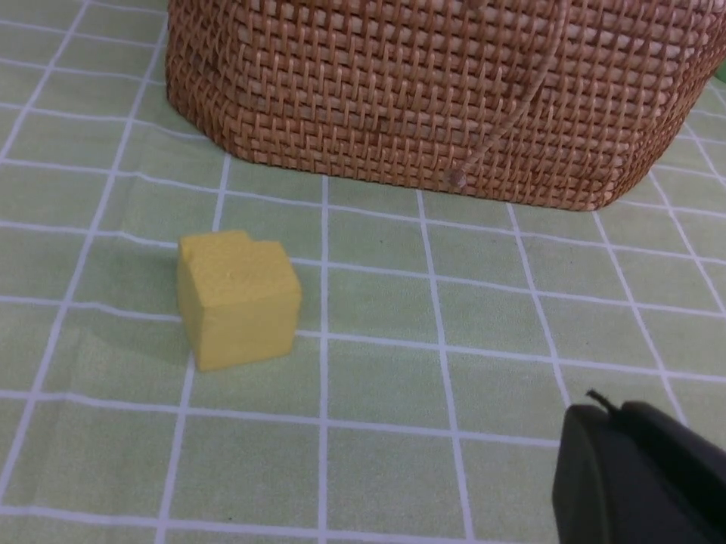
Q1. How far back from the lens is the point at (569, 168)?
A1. Somewhere near 32.6 cm.

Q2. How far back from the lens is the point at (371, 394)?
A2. Somewhere near 24.7 cm.

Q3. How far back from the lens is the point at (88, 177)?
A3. Somewhere near 29.0 cm.

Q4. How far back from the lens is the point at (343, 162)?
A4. Somewhere near 32.1 cm.

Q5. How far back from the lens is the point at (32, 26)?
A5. Somewhere near 36.2 cm.

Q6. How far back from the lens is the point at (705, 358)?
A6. Somewhere near 31.4 cm.

